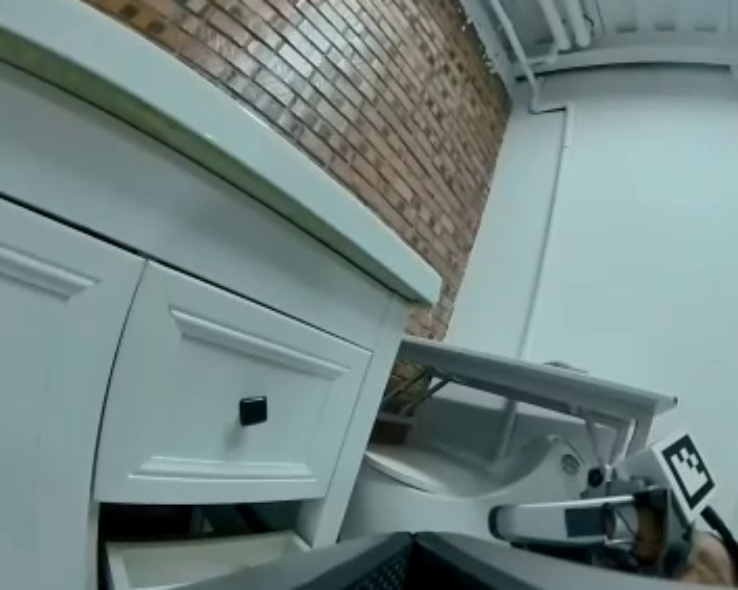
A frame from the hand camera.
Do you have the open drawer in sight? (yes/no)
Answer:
Yes.
